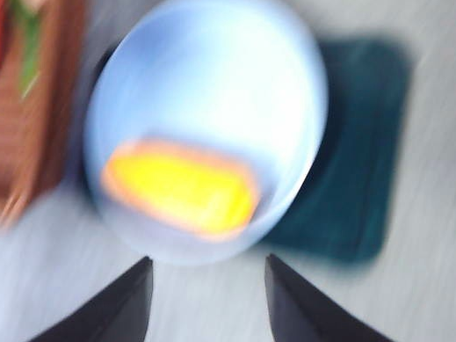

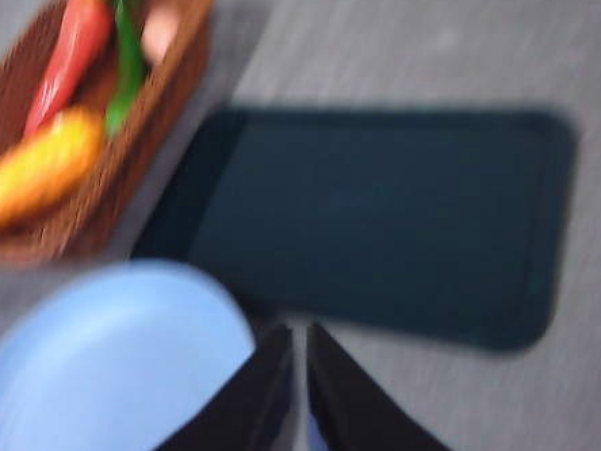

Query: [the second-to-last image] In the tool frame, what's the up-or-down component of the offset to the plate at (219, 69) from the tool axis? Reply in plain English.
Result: Jog 35 millimetres up.
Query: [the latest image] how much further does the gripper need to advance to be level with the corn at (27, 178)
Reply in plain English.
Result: Close to 320 millimetres.
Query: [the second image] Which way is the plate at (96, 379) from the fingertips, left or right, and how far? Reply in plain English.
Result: 119 millimetres left or so.
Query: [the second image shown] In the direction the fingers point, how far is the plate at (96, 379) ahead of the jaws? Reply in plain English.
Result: 195 millimetres in the pointing direction.
